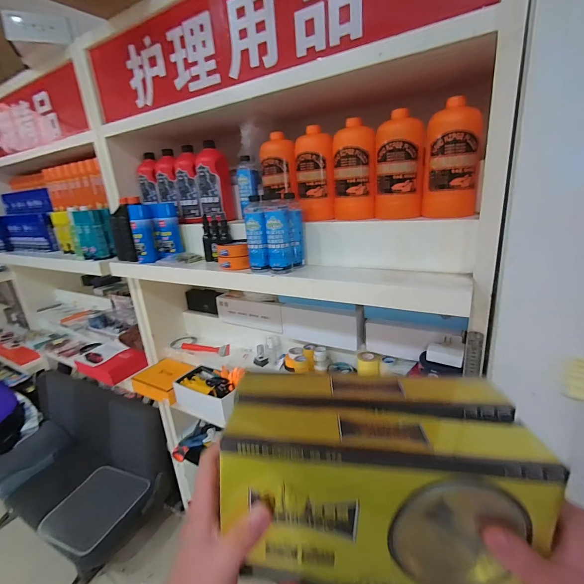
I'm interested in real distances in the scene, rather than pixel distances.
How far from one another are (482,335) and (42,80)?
1755 mm

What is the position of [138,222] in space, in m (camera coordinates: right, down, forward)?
(-0.523, -0.238, 1.072)

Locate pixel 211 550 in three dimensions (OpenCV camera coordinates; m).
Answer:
(-0.070, 0.225, 0.274)

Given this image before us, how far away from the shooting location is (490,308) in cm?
67.5

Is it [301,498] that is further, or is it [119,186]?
[119,186]

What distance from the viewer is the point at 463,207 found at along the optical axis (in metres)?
0.73

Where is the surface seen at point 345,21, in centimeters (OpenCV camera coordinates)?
(11.3, -57.1, 66.4)

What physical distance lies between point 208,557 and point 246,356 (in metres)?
1.03

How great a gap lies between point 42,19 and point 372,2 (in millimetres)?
1096

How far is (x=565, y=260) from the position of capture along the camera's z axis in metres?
0.54

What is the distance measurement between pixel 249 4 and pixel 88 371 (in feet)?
5.01

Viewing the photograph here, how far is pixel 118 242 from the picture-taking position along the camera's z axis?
1204 millimetres

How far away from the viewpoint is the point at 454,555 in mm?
268

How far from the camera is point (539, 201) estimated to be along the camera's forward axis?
0.55m

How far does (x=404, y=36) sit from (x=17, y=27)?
4.010ft

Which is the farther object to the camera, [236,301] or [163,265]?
[236,301]

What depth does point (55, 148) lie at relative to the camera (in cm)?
140.3

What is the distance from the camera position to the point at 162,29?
891 mm

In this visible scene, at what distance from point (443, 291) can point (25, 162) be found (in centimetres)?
203.7

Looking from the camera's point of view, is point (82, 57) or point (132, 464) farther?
point (132, 464)

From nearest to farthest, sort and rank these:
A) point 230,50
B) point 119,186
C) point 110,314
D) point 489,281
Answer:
point 489,281, point 230,50, point 119,186, point 110,314

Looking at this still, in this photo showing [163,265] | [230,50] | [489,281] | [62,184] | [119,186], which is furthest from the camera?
[62,184]

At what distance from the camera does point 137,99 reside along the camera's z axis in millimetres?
1019
